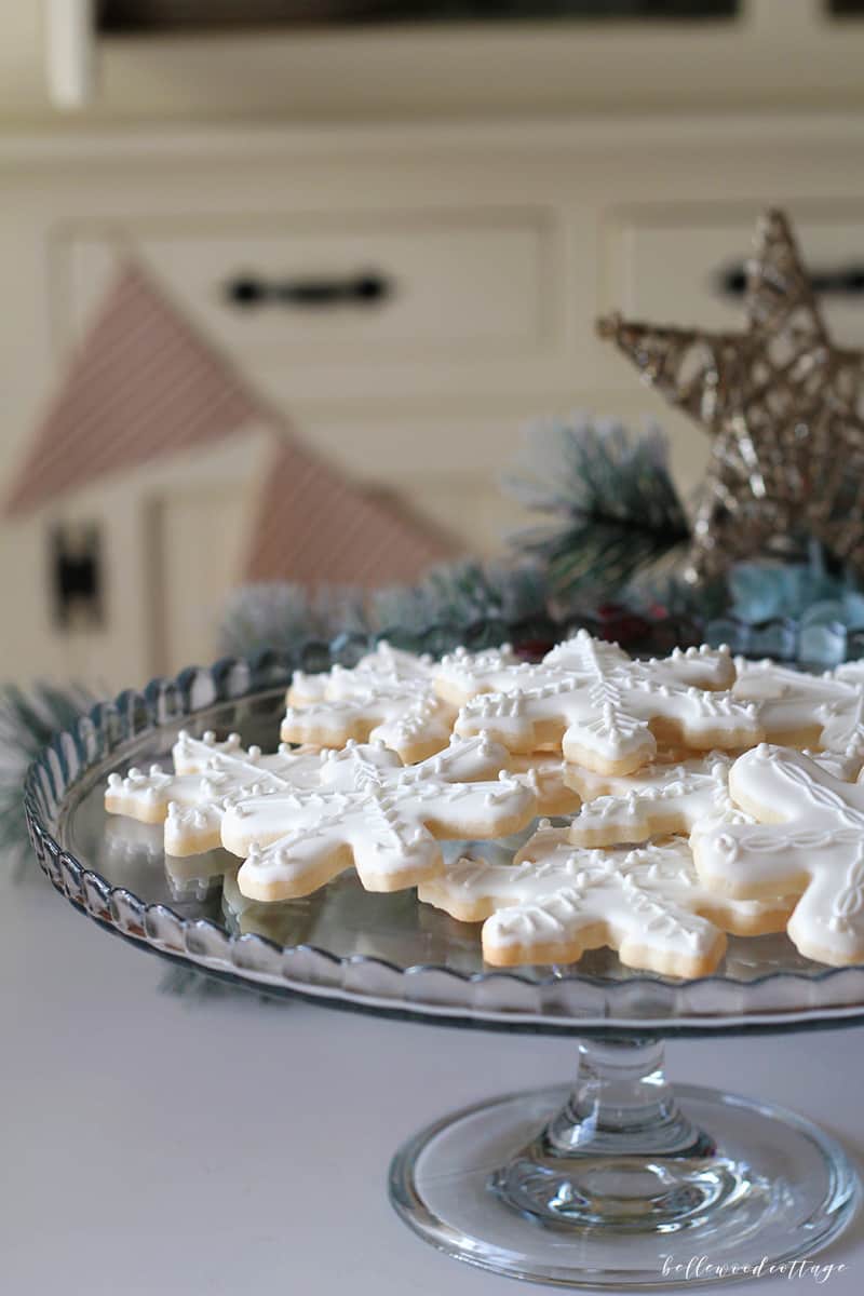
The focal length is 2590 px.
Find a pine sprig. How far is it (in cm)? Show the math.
Position in the image: (597, 504)
Endpoints: (579, 417), (615, 594)
Size in pixels = √((615 − 579)² + (594 − 417)²) = 181 px
True size ≈ 8.3 cm
Depth = focal length × true size ÷ size in pixels = 2590 × 8.3 ÷ 181 = 118.8 cm
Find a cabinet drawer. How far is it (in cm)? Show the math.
Position in the image: (331, 277)
Endpoints: (70, 277), (540, 287)
Size in pixels = √((540 − 70)² + (287 − 277)²) = 470 px
True size ≈ 34.9 cm
Depth = focal length × true size ÷ size in pixels = 2590 × 34.9 ÷ 470 = 192.3 cm
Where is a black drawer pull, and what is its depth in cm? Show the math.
Position in the image: (307, 291)
Endpoints: (225, 293), (393, 289)
Size in pixels = √((393 − 225)² + (293 − 289)²) = 168 px
True size ≈ 12.5 cm
Depth = focal length × true size ÷ size in pixels = 2590 × 12.5 ÷ 168 = 192.7 cm
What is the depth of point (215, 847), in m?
0.929
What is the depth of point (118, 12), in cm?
193.1
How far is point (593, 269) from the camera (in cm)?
192.6
